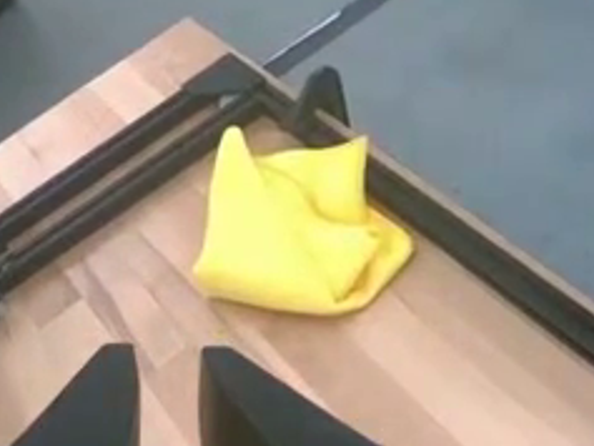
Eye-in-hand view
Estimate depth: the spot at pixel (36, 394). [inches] Estimated at 25.4in.
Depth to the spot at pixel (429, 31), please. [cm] Around 224.7cm.
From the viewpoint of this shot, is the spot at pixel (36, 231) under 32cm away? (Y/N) N
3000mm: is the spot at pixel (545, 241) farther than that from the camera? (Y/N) N
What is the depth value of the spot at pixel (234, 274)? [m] Roughly 0.641m from the viewpoint.
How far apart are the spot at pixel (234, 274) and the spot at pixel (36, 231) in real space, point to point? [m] Straight line: 0.228m.
